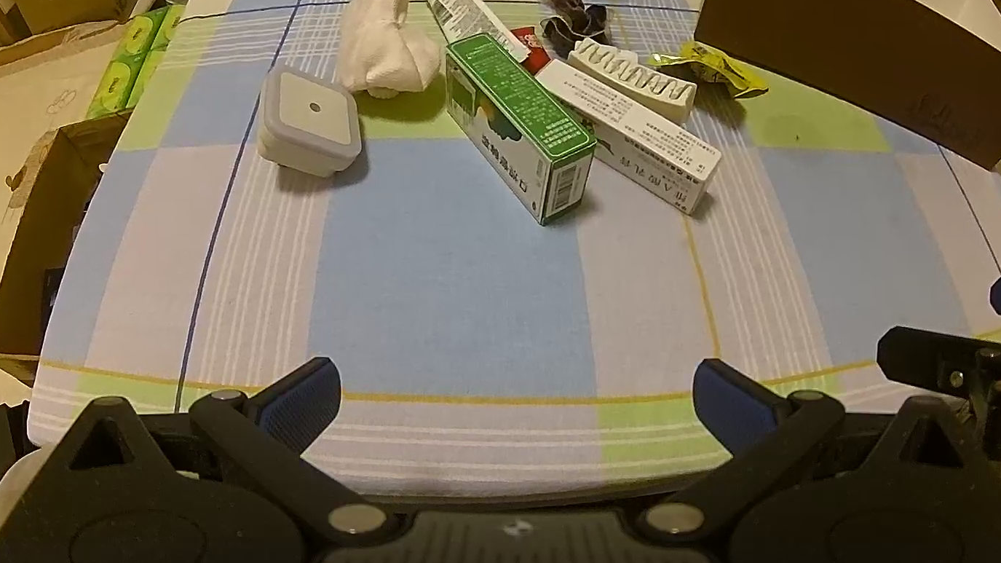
To put the open brown box at x=867, y=58 where the grey square night light is, should it go right or left in the photo?
Answer: Left
From the viewpoint of the camera, is the open brown box at x=867, y=58 to the right or left of the white carton at x=642, y=135?
Answer: Right
Measured against the yellow snack packet, does the white tube sit left or right in the frame?
Answer: Left
Imagine someone sliding the dark scrunchie over to the grey square night light. Right or left, in the image?
Answer: Left
right or left: where does the yellow snack packet have to go to get to the white rolled sock?
Answer: Left
With respect to the picture, does the white carton at x=642, y=135 head down or up to reach the dark scrunchie?
Answer: Up
